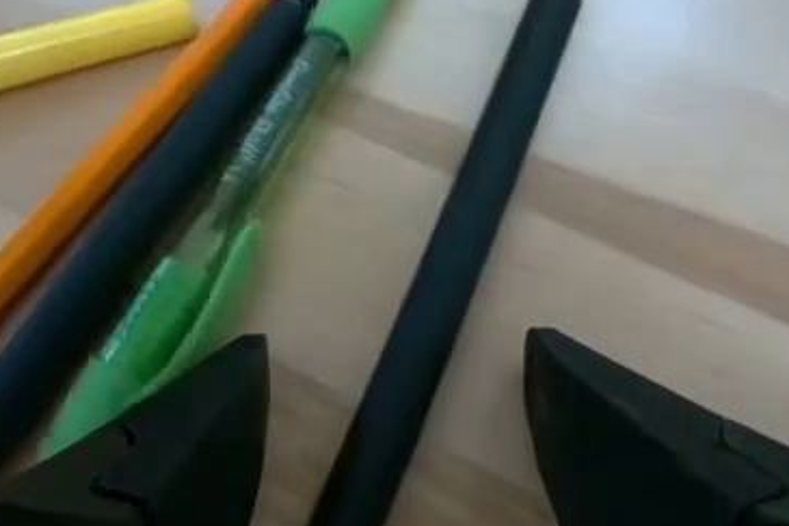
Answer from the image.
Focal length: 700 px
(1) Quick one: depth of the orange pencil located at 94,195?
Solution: About 12.3 cm.
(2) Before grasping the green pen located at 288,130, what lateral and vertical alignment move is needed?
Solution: 1.9 cm left and 3.2 cm up.
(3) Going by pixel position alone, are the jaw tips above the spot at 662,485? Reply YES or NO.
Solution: YES.
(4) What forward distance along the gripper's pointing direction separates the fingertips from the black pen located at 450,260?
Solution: About 0.8 cm.
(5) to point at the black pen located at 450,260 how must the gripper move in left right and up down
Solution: 0.8 cm right and 1.5 cm up.
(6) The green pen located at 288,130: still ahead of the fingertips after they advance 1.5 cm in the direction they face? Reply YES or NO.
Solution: YES.
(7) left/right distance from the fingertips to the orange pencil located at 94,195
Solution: 5.3 cm left.
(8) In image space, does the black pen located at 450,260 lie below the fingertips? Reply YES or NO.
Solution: NO.
